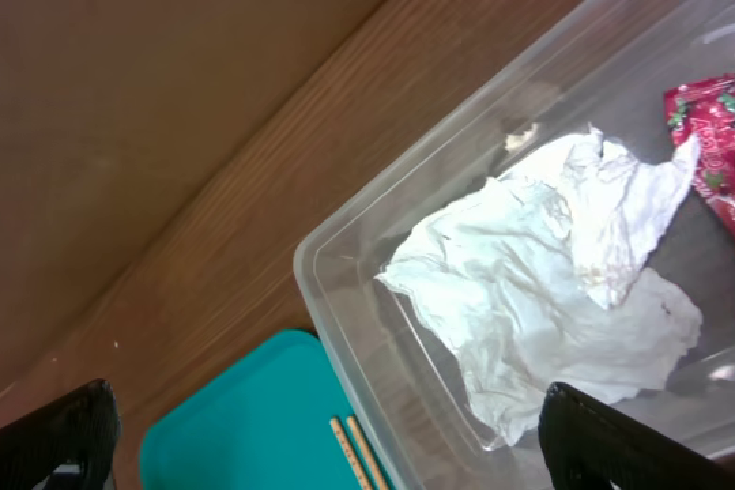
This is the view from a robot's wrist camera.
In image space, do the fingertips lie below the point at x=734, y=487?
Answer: No
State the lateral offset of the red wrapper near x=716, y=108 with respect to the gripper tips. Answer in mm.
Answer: Right 212 mm
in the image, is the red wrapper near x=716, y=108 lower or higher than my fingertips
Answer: Higher
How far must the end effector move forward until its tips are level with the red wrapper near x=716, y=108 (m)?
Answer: 0.179 m
